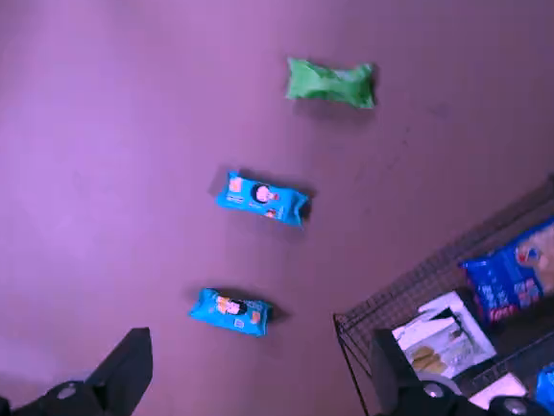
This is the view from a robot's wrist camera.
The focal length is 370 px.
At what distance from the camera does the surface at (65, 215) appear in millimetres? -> 611
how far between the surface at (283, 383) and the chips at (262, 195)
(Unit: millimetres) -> 326
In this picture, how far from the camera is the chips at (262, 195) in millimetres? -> 544
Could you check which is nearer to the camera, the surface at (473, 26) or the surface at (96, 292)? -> surface at (473, 26)
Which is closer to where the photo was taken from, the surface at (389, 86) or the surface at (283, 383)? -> surface at (389, 86)
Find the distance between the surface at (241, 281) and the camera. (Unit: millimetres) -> 607
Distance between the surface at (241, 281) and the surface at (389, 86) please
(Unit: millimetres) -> 378
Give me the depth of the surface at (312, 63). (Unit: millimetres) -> 546
